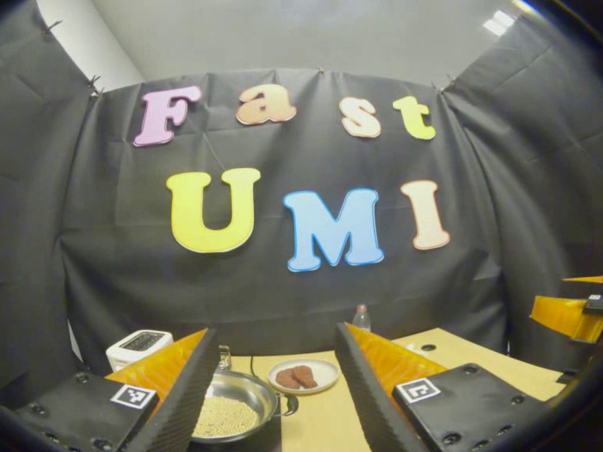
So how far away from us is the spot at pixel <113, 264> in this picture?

729 mm or so.

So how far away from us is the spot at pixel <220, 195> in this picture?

851 mm or so.

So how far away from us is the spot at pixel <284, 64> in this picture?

2082 mm or so.

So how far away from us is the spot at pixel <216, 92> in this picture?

908 mm or so.

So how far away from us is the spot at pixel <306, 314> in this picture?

821 mm or so.

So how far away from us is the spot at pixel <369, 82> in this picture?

1019 mm or so.

